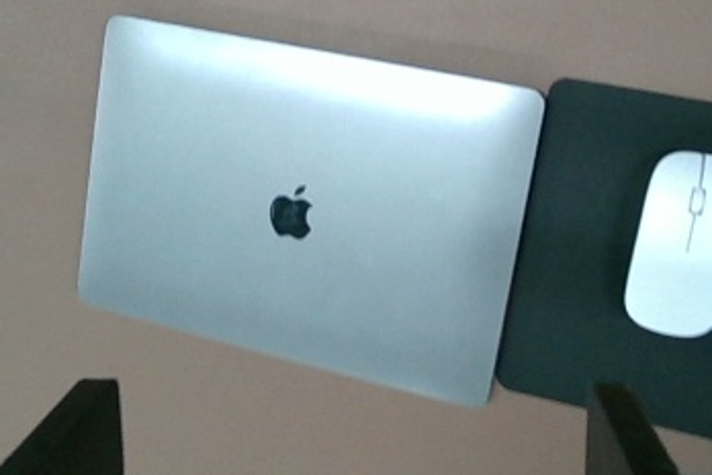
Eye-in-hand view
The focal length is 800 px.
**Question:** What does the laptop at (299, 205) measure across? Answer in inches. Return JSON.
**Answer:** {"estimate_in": 8.3}

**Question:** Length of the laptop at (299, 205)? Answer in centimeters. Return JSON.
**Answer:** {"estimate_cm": 30.3}

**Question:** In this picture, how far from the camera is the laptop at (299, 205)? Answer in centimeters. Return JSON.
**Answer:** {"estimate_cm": 53.0}

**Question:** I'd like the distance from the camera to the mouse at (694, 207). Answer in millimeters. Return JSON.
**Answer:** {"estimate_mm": 468}

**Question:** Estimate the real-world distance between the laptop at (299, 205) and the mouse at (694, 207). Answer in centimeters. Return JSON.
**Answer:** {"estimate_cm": 24.9}

